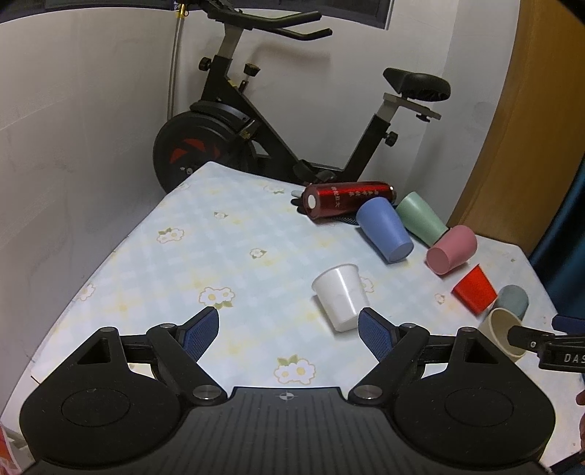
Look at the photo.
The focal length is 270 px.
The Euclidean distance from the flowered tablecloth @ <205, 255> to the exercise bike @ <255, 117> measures 62.3 centimetres.
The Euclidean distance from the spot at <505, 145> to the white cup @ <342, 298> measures 50.3 centimetres.
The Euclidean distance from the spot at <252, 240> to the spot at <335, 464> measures 39.5 centimetres.
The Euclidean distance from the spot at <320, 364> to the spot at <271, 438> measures 25.9 centimetres.
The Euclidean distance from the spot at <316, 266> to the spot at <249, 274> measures 9.9 centimetres.
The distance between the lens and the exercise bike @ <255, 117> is 83.0 centimetres.
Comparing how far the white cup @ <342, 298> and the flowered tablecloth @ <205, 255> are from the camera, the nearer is the white cup.
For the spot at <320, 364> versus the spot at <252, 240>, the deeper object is the spot at <252, 240>.
